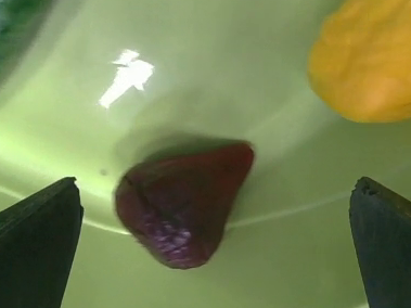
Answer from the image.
The estimated width of the plum at (x=184, y=204) is 47 mm.
Straight-line distance, the green tray at (x=194, y=3) to the plum at (x=184, y=204): 78 mm.
